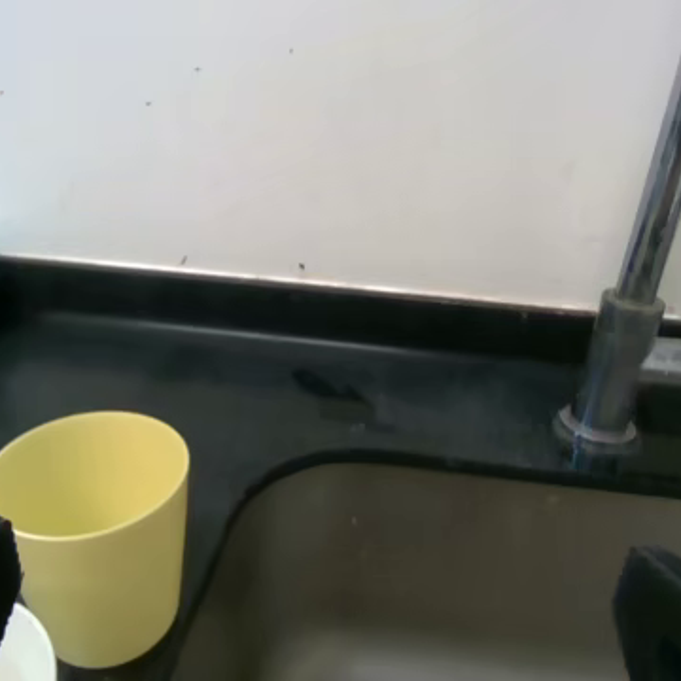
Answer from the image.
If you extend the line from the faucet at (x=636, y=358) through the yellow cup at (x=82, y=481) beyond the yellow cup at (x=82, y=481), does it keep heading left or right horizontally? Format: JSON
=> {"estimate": "left"}
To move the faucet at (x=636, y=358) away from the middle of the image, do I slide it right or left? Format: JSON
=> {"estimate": "right"}
